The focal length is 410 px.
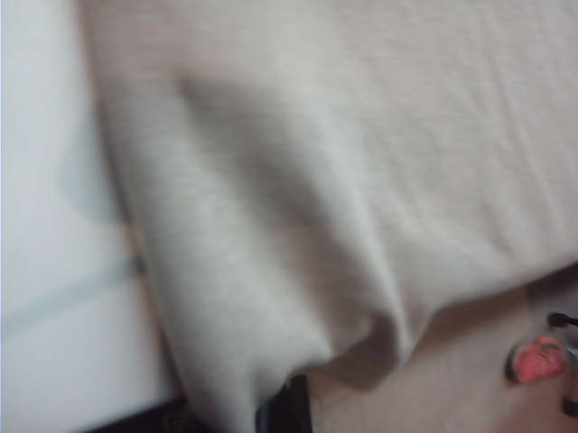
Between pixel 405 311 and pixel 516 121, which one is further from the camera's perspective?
pixel 516 121

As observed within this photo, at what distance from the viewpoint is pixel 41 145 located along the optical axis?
0.248 ft

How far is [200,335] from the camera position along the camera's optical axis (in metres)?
0.08

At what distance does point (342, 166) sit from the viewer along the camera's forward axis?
0.11 m

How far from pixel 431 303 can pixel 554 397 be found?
1870mm

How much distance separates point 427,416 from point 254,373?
50.64 inches

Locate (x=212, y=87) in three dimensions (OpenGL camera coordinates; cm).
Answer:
(-1.8, 2.8, -8.9)

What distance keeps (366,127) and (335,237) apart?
36 mm

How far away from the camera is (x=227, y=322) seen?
0.09 meters

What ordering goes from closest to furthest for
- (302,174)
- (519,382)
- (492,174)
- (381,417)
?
(302,174)
(492,174)
(381,417)
(519,382)

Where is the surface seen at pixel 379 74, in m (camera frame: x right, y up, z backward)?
(0.025, 0.043, -0.124)

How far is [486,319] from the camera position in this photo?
1362mm

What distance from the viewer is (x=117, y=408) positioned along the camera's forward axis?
3.19 inches

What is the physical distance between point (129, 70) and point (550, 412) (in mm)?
1957

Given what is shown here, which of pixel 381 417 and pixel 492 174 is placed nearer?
pixel 492 174

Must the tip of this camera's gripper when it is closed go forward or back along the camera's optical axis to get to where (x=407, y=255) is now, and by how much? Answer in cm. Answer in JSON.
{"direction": "forward", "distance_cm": 2.9}

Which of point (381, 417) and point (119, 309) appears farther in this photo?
point (381, 417)

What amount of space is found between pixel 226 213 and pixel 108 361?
37 mm

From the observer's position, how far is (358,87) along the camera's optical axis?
0.12 m

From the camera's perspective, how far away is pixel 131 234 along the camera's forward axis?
8.3cm

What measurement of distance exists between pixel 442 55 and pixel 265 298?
10.4cm

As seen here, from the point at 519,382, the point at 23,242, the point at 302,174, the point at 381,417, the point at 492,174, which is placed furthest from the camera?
the point at 519,382

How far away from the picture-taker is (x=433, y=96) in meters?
0.14

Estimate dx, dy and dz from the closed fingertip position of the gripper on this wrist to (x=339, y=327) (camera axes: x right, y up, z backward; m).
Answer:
(0.020, 0.010, -0.011)

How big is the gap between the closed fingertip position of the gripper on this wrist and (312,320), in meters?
0.02

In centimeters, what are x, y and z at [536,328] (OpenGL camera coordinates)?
(89.6, -41.6, -153.8)

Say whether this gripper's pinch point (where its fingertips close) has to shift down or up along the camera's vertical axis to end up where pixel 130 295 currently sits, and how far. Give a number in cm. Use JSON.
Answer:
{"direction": "up", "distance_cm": 2.2}
